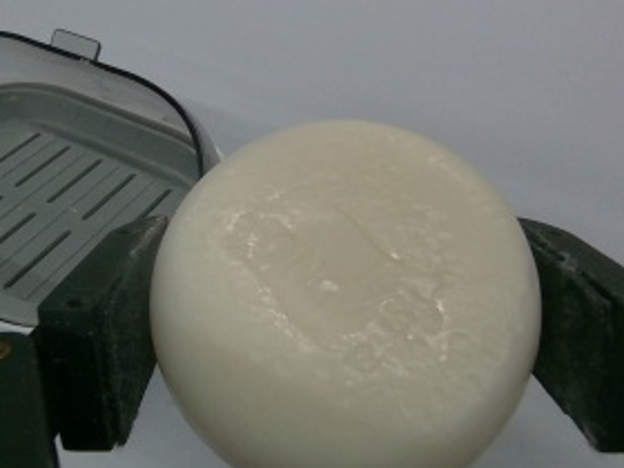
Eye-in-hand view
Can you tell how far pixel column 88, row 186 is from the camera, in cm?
16.8 cm.

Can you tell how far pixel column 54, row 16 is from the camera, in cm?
26.6 cm.

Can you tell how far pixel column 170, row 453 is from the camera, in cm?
15.3 cm.

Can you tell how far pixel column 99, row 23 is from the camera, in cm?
25.8 cm.

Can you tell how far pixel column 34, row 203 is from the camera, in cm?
16.1 cm.

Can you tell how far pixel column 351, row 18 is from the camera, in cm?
23.6 cm.

